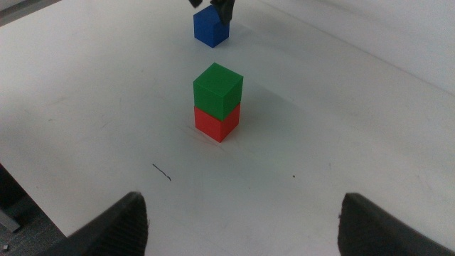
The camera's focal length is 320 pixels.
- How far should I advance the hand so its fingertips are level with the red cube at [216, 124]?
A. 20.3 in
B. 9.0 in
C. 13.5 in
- C.
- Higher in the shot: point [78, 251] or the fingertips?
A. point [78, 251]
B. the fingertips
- B.
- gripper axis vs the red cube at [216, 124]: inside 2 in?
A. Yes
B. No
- B.
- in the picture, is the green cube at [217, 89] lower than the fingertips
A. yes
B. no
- B.
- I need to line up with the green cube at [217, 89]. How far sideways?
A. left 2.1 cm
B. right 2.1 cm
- A.
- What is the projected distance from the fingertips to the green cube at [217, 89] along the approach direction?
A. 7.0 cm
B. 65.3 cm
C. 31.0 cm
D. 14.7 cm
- C.
